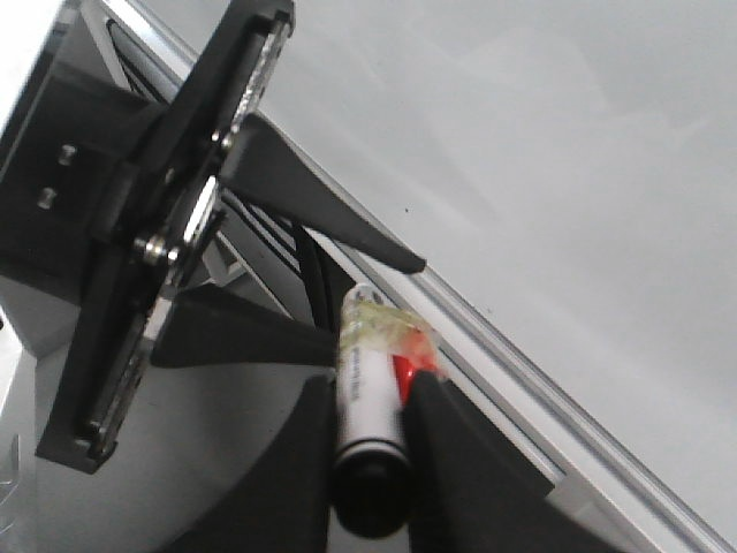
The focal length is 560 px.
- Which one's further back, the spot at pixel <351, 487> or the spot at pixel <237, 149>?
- The spot at pixel <237, 149>
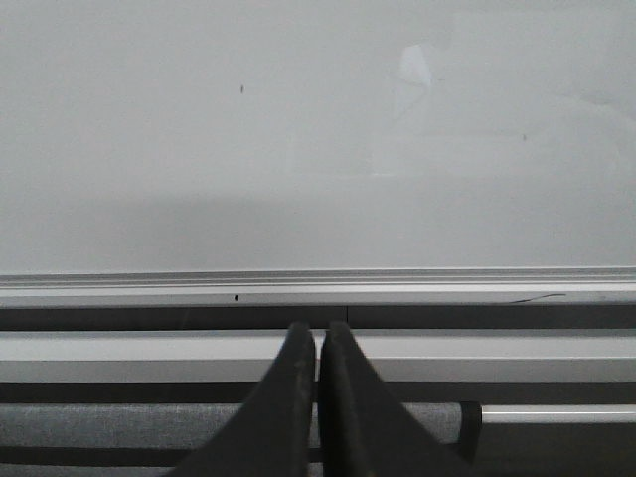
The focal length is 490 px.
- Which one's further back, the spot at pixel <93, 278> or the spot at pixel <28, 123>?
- The spot at pixel <93, 278>
